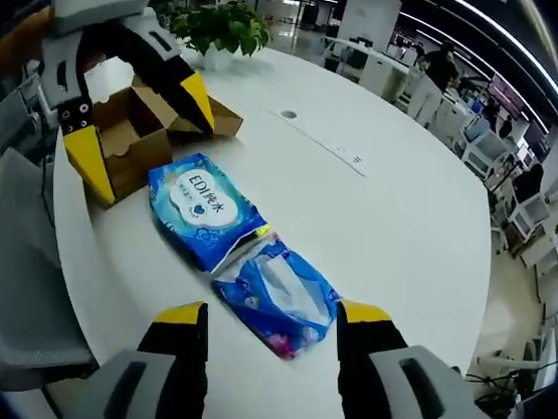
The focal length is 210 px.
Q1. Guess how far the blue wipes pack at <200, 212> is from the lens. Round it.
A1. Roughly 26 centimeters from the viewpoint.

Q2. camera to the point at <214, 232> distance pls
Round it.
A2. Maybe 25 centimeters.

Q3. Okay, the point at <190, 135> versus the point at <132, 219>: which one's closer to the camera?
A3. The point at <132, 219>, it seems.

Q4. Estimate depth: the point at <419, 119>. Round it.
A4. About 201 centimeters.

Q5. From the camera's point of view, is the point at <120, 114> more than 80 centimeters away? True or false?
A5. False.

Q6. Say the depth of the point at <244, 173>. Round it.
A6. 36 centimeters or so.

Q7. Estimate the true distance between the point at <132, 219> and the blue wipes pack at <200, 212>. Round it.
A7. Best guess: 13 centimeters.

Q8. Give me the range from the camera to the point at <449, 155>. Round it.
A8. Maybe 63 centimeters.

